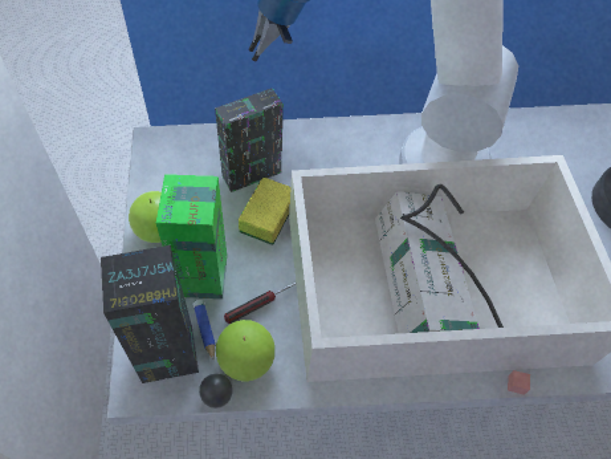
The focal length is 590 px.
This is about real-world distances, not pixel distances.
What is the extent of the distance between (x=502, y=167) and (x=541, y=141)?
0.748 ft

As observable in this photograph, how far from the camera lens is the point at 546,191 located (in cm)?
89.2

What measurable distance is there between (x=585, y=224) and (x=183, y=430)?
38.73 inches

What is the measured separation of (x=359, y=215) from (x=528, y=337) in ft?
0.998

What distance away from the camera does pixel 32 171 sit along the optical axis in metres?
0.982

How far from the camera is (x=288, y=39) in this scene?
846 millimetres

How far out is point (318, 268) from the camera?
2.884 ft

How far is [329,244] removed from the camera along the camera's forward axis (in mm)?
902

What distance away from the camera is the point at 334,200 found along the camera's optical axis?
880mm

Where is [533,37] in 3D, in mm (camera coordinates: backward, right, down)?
(-1181, 437, -370)

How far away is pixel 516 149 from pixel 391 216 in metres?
0.306

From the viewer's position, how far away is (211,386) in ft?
2.414

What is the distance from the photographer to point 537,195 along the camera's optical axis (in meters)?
0.919

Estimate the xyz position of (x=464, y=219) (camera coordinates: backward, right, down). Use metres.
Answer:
(-0.940, 0.243, -0.016)

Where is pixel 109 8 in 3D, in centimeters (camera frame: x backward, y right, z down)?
(-217.6, -74.7, -84.2)

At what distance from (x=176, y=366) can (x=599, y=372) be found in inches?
21.79

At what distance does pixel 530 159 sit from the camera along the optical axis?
857mm
